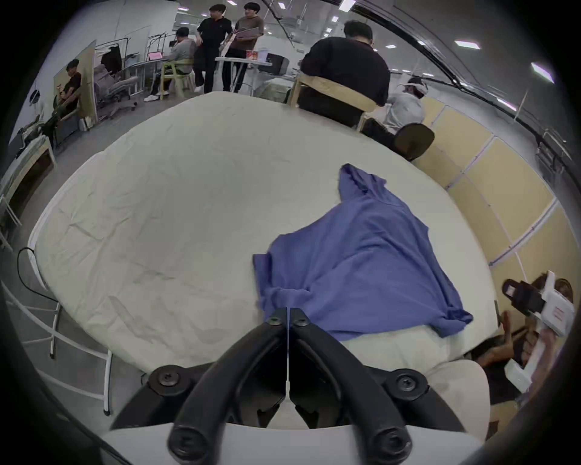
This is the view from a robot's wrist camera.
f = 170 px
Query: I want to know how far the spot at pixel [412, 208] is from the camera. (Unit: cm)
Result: 51.3
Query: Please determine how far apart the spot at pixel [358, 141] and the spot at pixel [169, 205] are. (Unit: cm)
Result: 86.3
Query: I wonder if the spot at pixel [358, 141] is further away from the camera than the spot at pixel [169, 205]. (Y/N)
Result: Y
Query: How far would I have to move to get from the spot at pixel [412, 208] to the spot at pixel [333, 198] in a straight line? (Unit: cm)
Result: 36.7
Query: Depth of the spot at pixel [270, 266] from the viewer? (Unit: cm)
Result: 23.6
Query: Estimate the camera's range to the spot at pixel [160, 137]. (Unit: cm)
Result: 34.2
